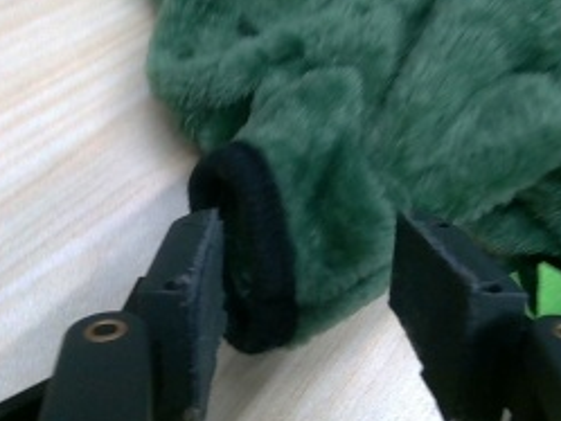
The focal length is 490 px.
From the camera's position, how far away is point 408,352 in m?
0.147

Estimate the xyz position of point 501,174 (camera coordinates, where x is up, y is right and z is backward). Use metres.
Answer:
(0.009, 0.055, -0.124)

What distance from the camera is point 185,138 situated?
0.540ft

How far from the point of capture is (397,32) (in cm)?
14.6

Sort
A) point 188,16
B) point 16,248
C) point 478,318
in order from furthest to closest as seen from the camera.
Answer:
1. point 188,16
2. point 16,248
3. point 478,318

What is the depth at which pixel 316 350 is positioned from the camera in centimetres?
14.1

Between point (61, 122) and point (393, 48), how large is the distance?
0.107 m

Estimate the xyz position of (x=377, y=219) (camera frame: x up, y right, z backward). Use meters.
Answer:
(-0.002, 0.022, -0.115)

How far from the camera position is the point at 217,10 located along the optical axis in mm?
161

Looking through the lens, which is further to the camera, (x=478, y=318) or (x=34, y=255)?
(x=34, y=255)

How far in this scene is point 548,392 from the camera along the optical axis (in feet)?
0.199

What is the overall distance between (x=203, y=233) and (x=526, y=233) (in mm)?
93

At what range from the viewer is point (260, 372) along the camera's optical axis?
13.5cm

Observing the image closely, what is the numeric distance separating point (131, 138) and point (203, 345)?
10.3 centimetres

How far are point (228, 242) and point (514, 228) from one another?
79 millimetres

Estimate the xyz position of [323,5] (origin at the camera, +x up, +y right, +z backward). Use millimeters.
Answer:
(63, 13, -151)

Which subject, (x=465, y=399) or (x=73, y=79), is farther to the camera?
(x=73, y=79)

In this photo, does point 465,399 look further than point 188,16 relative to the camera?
No

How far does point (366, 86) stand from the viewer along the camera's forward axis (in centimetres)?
14.1

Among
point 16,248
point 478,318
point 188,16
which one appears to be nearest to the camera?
point 478,318

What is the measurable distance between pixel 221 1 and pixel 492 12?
0.272 ft

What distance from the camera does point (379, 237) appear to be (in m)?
0.114

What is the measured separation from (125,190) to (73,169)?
0.018 metres
